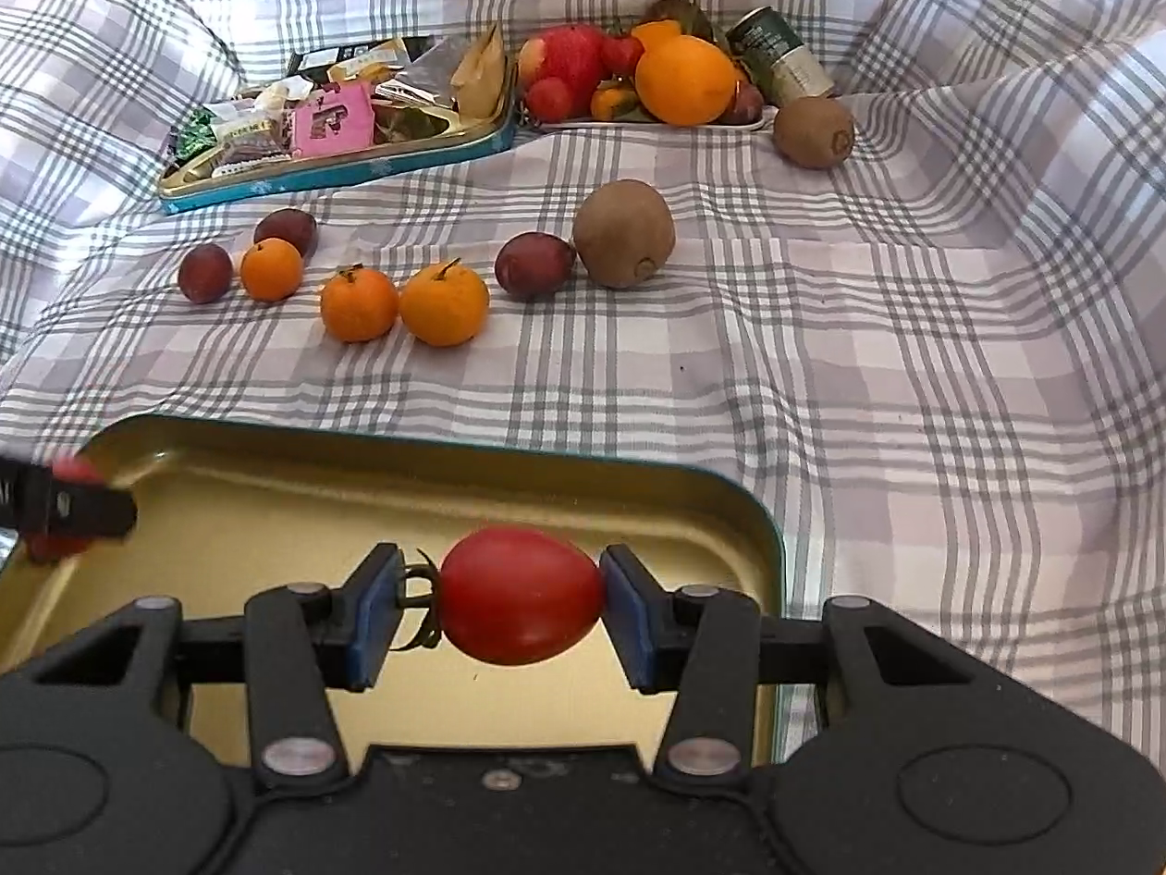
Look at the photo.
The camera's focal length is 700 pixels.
Question: If I add a logo on one half, which half makes it overlap the part of the gold tray at (244, 511), right or left?
Answer: Left

Question: Taking x to grow rightward, would the offset dx = x_object - x_centre for the gold tray at (244, 511) be positive or negative?
Answer: Negative

